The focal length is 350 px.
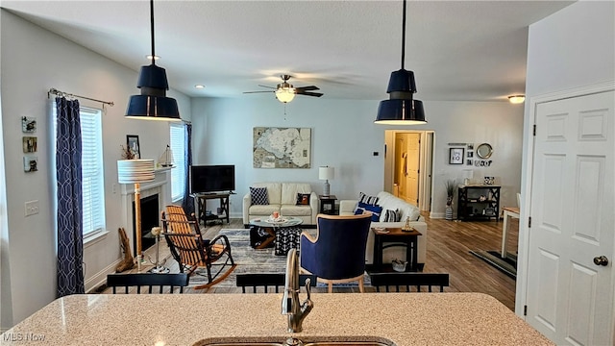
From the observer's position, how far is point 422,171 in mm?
8797

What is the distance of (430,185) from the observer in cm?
852

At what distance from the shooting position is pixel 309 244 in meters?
3.73

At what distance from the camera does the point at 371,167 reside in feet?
26.1

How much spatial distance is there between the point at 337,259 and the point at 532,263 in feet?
5.61

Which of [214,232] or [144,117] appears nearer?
[144,117]

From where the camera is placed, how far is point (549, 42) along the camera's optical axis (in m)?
2.74

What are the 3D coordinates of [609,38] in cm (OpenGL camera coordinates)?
(192, 85, -221)

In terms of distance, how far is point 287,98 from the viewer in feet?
16.7

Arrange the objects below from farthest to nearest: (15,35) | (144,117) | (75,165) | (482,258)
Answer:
(482,258), (75,165), (15,35), (144,117)

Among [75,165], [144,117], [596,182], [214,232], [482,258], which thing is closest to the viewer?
[144,117]

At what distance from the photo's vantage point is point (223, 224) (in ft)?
23.9

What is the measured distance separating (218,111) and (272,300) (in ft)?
21.7

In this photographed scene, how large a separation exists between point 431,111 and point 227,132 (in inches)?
182

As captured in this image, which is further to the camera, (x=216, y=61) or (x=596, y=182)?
(x=216, y=61)

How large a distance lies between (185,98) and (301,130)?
2.55m

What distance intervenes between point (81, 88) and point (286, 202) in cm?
442

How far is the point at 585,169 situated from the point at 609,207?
30 cm

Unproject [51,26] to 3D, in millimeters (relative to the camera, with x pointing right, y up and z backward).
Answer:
(-2300, 1316, -3121)

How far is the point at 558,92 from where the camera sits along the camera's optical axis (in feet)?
8.61

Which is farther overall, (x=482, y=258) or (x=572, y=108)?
(x=482, y=258)

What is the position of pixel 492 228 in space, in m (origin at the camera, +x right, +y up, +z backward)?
(3.82, -1.14, -7.17)

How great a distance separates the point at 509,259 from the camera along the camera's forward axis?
511 centimetres
